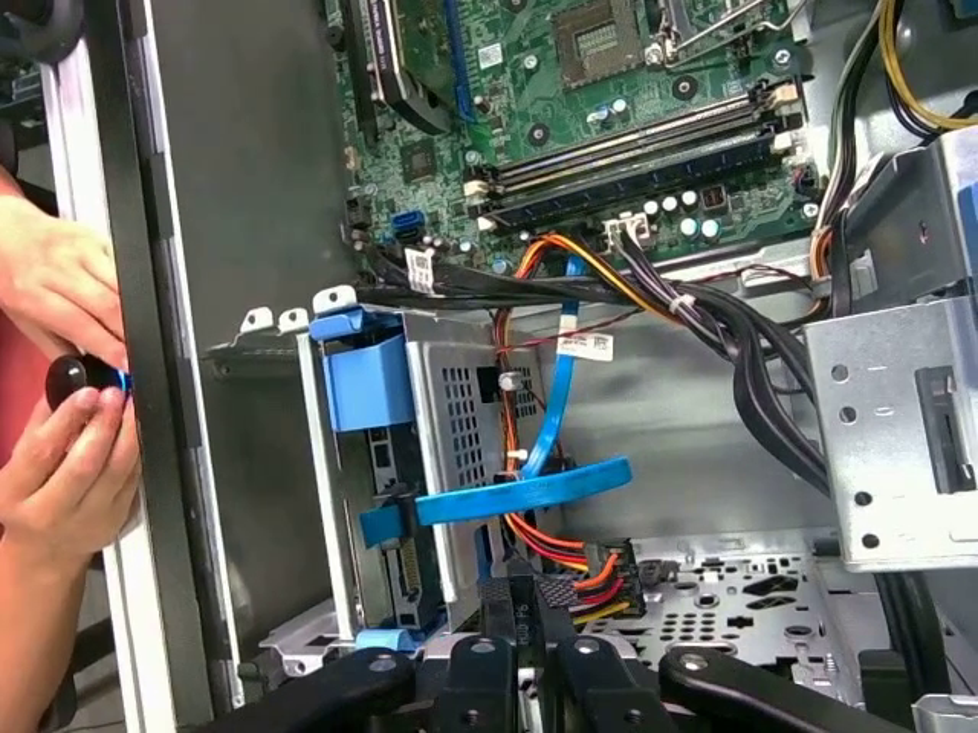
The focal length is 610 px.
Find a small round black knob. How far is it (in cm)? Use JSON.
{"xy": [69, 373], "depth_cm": 41.9}
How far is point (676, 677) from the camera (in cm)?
10.5
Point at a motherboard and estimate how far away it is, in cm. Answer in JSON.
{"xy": [508, 121], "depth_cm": 32.9}
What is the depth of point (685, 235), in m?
0.293
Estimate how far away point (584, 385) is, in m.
0.333
